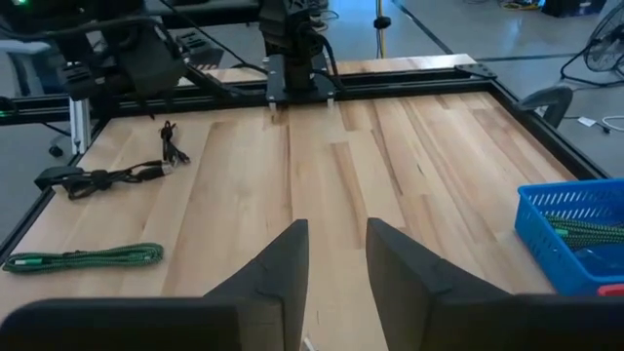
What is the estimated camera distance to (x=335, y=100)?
598 millimetres

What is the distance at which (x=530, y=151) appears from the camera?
470 mm

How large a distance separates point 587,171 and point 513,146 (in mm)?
95

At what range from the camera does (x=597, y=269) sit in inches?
12.39

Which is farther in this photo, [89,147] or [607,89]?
[607,89]

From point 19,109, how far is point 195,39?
44.8cm

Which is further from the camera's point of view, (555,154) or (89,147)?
(89,147)

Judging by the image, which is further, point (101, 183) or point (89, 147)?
point (89, 147)

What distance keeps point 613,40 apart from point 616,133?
84.1 cm

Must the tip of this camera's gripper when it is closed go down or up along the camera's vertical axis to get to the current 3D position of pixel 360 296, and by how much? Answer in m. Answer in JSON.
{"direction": "down", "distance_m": 0.099}

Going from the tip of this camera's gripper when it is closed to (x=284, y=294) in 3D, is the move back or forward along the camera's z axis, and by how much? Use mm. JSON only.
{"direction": "back", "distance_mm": 50}

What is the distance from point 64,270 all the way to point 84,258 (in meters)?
0.026

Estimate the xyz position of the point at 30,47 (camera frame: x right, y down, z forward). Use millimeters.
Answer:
(-1274, -599, 1434)

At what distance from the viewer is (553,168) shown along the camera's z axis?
44.1 cm

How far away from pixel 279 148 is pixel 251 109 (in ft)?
0.449

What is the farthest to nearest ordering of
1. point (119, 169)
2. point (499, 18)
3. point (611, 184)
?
point (499, 18), point (119, 169), point (611, 184)

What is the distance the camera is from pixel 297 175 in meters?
0.449

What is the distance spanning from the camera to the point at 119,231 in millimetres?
387

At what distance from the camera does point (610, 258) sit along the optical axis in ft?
1.040

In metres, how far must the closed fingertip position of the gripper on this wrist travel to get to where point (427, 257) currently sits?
0.038

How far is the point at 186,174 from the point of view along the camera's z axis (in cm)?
46.0

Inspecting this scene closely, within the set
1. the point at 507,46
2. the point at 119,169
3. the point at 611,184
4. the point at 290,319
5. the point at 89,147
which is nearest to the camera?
the point at 290,319

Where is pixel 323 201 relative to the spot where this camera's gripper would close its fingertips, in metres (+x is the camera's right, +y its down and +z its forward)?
(0.007, 0.011, 0.301)

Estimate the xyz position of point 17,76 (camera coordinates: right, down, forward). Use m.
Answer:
(-1.454, -0.507, 1.561)

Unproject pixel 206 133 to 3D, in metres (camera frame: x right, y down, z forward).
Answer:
(-0.176, -0.077, 0.537)

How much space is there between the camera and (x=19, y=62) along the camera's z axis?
4.974 ft

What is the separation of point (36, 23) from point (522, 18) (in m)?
4.399
